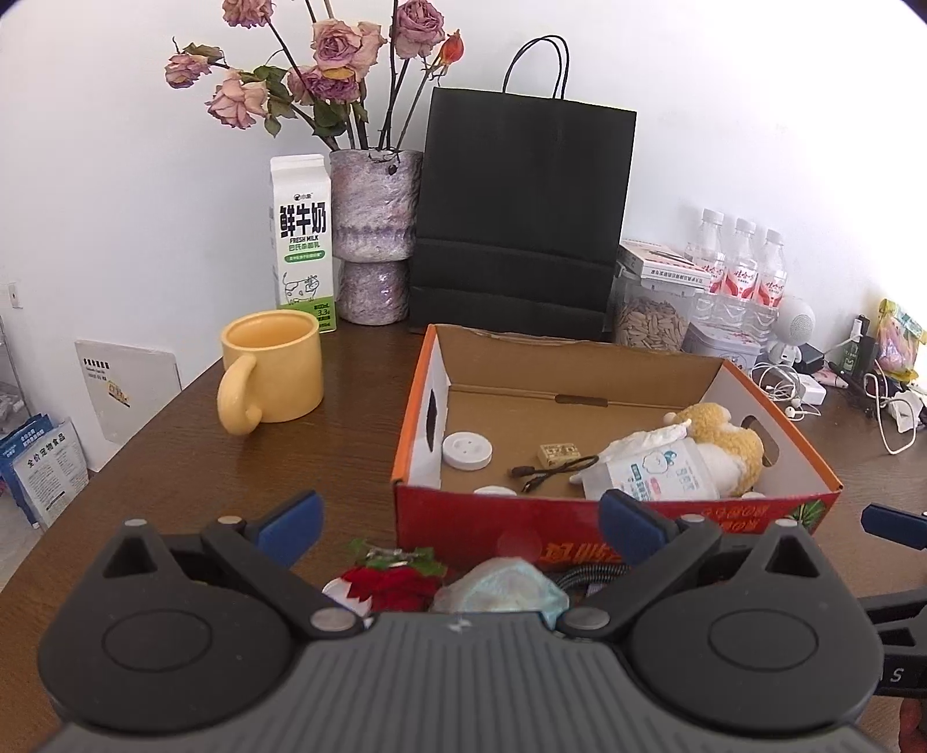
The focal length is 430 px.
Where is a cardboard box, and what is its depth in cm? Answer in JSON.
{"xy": [580, 530], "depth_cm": 22.8}
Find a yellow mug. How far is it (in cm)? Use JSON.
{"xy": [273, 369], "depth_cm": 34.4}
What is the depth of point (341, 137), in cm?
50.8
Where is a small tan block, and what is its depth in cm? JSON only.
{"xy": [558, 453], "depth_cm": 34.9}
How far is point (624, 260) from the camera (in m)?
0.505
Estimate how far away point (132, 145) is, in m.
0.575
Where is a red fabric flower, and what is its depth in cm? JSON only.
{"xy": [394, 585], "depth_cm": 19.8}
